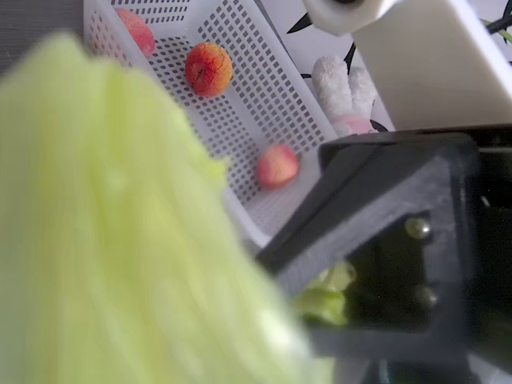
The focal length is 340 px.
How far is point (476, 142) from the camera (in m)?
0.110
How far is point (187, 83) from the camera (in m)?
0.497
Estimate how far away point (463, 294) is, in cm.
10.4
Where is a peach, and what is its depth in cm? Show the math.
Position in the image: (207, 62)
Opposite edges: (186, 59), (229, 81)
Size in the image = √((229 − 186)² + (81 − 59)²) = 48 px
True size ≈ 6.5 cm
Depth = focal length × true size ÷ size in the image = 340 × 6.5 ÷ 48 = 46.0 cm
